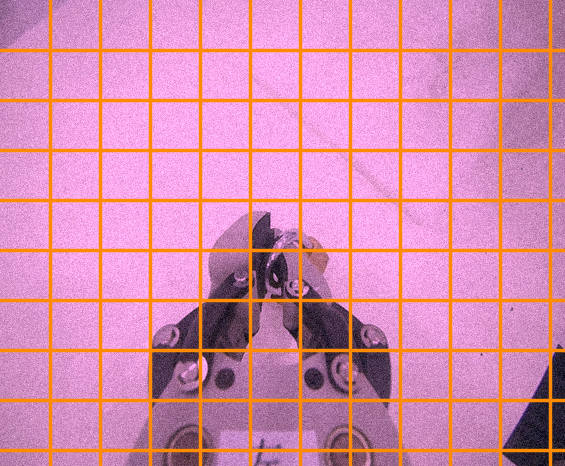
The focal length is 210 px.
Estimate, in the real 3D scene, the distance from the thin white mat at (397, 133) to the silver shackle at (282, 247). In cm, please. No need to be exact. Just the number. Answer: 15
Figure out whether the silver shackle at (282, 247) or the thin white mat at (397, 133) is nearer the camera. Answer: silver shackle
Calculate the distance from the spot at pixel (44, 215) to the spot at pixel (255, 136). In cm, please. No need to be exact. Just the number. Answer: 17
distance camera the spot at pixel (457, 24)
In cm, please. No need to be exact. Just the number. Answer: 20
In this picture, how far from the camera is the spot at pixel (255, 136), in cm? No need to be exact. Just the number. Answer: 17
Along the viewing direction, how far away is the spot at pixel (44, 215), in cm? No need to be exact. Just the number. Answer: 15
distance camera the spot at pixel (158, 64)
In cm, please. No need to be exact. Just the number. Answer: 18
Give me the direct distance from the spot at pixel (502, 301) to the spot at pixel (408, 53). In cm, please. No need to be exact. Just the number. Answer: 24
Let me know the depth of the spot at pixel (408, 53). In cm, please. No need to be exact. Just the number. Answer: 19
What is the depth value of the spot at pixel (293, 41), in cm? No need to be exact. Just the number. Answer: 19
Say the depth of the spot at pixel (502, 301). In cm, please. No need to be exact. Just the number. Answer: 17
